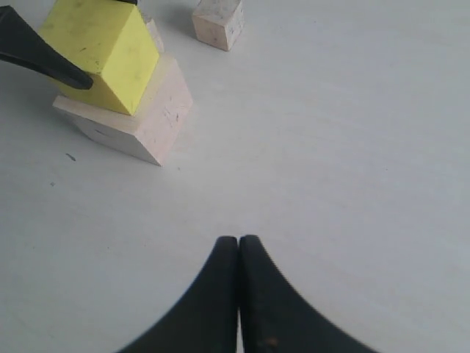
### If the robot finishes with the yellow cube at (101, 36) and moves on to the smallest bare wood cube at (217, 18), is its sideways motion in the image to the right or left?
Right.

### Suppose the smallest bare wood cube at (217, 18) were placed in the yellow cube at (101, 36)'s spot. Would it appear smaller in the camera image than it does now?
No.

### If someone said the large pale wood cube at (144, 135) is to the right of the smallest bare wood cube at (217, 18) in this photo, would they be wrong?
Yes.

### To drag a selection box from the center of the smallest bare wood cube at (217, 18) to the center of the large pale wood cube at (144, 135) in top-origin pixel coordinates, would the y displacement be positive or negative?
Positive.

